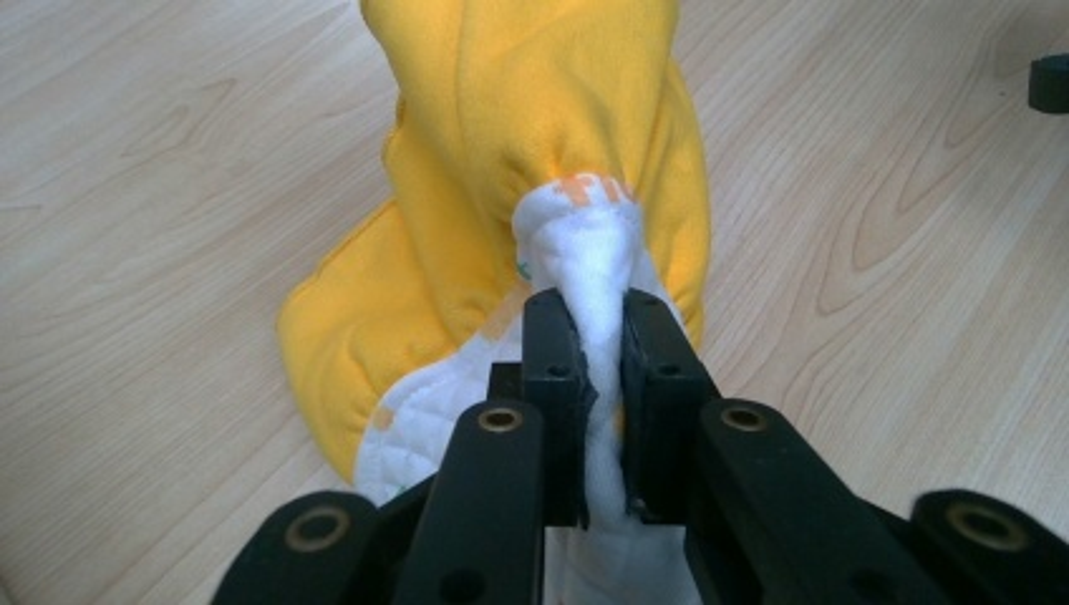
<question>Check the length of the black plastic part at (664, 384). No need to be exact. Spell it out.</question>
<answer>four centimetres</answer>
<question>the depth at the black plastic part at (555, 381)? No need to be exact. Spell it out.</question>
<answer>nine centimetres</answer>
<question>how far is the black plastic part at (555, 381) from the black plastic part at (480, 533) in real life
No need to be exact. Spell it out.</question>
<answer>three centimetres</answer>
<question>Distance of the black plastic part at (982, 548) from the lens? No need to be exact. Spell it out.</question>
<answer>six centimetres</answer>
